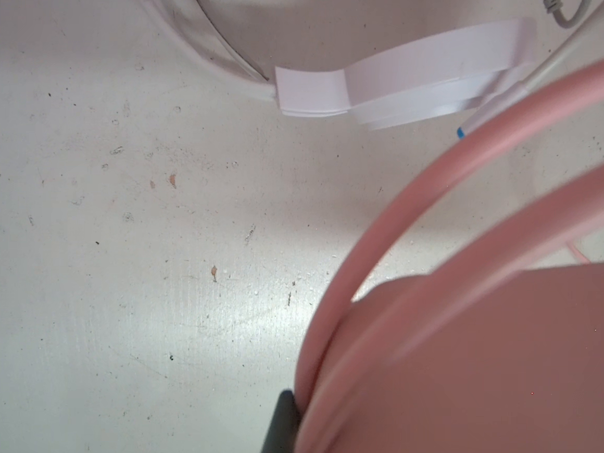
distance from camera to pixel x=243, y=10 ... 8.0 in
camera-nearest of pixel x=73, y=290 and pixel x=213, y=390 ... pixel x=73, y=290
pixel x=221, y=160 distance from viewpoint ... 8.7 in
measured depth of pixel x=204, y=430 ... 10.5 in
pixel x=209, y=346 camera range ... 9.9 in
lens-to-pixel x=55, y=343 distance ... 9.0 in
